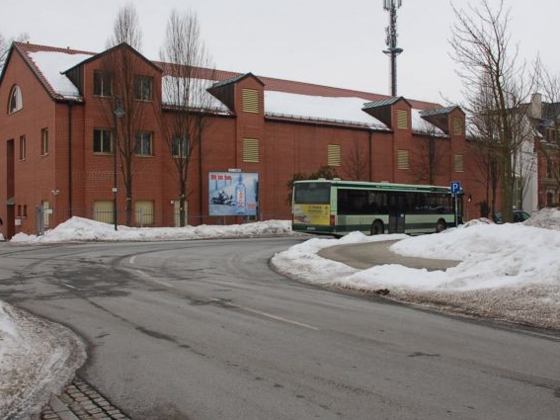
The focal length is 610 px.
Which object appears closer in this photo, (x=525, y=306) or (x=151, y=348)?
(x=151, y=348)

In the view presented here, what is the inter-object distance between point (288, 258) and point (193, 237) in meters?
15.6

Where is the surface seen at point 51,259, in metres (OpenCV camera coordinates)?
(-7.81, 1.69, 21.22)

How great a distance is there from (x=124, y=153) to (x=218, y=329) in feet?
95.8

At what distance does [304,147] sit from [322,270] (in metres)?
29.7

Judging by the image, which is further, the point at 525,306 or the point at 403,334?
the point at 525,306

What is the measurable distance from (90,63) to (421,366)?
111 ft

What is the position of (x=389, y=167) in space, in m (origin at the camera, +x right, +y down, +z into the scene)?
(9.20, -3.56, 51.13)

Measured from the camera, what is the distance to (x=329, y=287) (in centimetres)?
1469

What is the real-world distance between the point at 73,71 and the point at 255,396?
118ft

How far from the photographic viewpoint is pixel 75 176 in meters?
36.4

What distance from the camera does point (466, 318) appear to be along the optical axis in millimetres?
10253

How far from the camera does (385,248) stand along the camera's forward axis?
22.8 meters

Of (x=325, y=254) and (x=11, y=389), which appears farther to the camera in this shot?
(x=325, y=254)

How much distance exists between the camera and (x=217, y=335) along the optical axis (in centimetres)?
867

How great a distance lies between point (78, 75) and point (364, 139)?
2290cm

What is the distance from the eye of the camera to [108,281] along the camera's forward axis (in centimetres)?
1518

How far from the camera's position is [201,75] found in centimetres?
4085

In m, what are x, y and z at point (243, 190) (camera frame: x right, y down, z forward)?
(-2.50, -1.36, 42.07)

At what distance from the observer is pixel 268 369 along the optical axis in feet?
22.2

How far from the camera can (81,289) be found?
13780mm

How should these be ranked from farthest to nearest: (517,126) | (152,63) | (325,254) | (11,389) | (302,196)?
(152,63) → (302,196) → (517,126) → (325,254) → (11,389)

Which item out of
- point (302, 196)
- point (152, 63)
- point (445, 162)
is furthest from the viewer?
point (445, 162)
